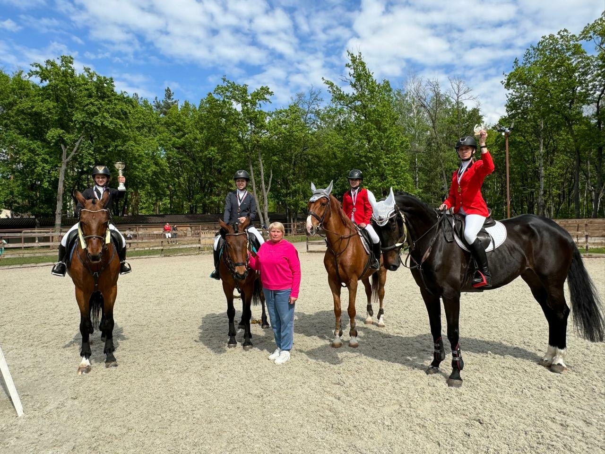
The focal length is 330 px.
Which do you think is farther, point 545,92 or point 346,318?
point 545,92

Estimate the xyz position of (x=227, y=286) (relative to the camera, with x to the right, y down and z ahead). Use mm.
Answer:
(-1356, 1067, 5902)

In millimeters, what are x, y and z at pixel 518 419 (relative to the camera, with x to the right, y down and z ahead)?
(2280, 2036, 3469)

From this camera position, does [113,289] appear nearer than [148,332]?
Yes

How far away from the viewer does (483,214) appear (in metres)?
4.74

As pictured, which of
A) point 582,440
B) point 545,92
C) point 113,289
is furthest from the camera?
point 545,92

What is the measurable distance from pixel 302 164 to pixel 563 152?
95.4 ft

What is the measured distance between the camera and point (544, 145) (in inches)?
1490

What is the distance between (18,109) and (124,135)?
810cm

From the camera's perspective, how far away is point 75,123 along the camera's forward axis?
28.3 meters

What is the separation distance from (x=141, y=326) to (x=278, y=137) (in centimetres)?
2692

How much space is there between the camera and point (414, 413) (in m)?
3.65

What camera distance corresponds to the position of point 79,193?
4.80m

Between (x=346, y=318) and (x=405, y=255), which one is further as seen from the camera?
(x=405, y=255)

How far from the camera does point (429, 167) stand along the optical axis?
117 ft

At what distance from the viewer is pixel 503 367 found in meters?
4.75

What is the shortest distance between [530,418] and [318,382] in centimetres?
241

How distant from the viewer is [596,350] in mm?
5262

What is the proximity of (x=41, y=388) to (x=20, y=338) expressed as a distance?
2869 millimetres

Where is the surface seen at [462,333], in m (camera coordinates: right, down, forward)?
(3.07, 2.04, 6.30)

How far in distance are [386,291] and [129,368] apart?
7432 mm

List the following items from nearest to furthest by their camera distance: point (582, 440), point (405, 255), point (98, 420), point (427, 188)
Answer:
point (582, 440), point (98, 420), point (405, 255), point (427, 188)

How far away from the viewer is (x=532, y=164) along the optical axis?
126 feet
